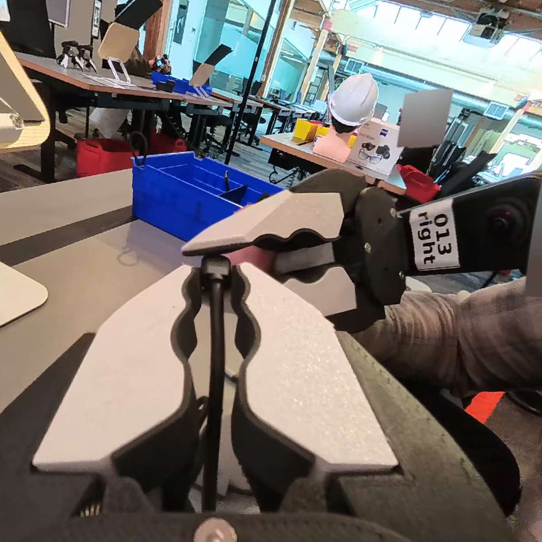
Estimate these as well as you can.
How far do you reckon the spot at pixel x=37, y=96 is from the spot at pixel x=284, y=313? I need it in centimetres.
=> 40.4
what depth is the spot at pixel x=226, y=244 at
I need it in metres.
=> 0.148
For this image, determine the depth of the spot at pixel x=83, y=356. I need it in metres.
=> 0.077
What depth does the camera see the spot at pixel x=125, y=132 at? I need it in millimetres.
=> 3677
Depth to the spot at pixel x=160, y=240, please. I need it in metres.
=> 0.579
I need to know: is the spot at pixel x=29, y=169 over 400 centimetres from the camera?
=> no
